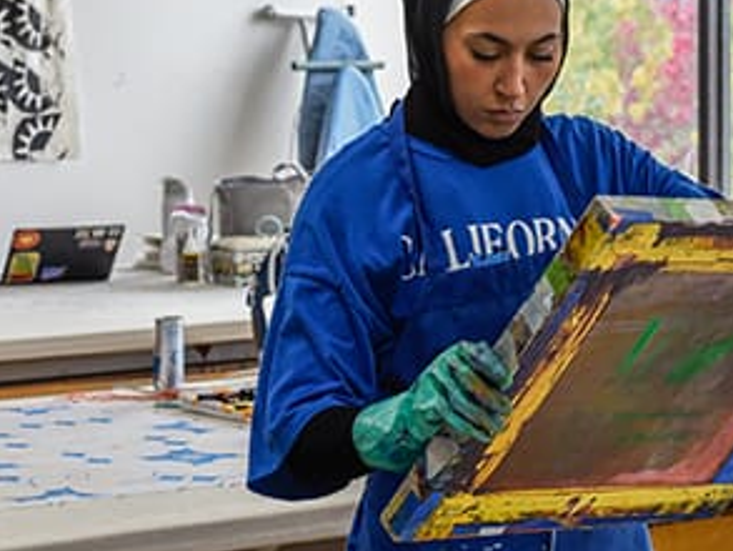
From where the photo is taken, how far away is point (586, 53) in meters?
7.11

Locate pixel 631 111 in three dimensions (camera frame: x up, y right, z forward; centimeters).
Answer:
(50, 81, 694)

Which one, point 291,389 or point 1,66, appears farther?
point 1,66

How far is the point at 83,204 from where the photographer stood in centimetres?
682

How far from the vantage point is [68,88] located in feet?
22.2

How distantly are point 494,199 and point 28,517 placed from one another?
2.44 ft

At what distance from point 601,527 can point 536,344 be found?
1.37 feet

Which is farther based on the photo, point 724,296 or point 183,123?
point 183,123

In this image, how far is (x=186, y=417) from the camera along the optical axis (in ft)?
11.4

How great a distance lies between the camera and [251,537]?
269 centimetres

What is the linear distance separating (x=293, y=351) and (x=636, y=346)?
1.18 feet

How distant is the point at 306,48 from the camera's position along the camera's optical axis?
286 inches

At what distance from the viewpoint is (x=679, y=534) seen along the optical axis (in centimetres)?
332

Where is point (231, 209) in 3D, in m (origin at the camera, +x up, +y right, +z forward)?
(0.18, -0.36, 5.98)

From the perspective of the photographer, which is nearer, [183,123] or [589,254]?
[589,254]

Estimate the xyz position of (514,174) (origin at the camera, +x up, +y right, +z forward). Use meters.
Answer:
(0.10, 0.15, 2.26)

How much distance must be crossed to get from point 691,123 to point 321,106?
1202 mm

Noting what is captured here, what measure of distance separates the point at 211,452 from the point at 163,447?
75 mm

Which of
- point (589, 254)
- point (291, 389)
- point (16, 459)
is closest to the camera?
point (589, 254)

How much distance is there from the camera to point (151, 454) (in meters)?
3.08

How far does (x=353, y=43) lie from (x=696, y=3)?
119 cm

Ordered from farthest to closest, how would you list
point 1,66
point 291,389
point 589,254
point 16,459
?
point 1,66, point 16,459, point 291,389, point 589,254

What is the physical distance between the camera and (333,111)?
7.01m
